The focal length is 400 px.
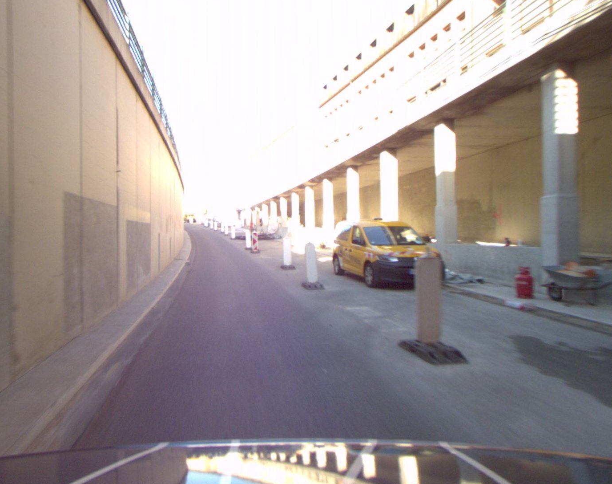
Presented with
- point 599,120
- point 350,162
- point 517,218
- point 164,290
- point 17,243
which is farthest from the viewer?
point 350,162

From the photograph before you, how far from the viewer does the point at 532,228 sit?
655 inches

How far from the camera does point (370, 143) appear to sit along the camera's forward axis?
56.5 ft

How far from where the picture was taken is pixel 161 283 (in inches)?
466

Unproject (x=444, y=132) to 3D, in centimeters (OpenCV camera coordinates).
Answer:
(392, -328, 1298)

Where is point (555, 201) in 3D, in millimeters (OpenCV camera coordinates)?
(4838, -825, 9179)

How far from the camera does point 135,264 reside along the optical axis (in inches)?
358

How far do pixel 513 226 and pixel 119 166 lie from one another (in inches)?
603

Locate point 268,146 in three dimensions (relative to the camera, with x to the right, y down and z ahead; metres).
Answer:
(-8.01, -18.37, 77.29)

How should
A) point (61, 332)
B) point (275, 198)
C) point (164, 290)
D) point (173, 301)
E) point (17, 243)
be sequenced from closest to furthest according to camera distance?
point (17, 243) → point (61, 332) → point (173, 301) → point (164, 290) → point (275, 198)

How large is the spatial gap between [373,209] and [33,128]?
27.5 meters

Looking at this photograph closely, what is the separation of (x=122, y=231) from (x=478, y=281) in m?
9.10

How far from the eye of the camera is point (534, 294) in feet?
28.6

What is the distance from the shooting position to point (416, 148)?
17.8 m

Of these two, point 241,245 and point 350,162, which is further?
point 241,245

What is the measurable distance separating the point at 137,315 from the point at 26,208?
4066 millimetres

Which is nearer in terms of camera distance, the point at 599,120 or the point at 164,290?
the point at 164,290

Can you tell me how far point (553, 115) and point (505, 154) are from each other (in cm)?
928

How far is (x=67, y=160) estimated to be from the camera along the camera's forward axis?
4.97m

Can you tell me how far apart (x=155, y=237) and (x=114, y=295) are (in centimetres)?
531

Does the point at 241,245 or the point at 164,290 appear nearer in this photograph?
the point at 164,290

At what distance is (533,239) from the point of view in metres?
16.7

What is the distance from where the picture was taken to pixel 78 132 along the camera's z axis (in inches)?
215
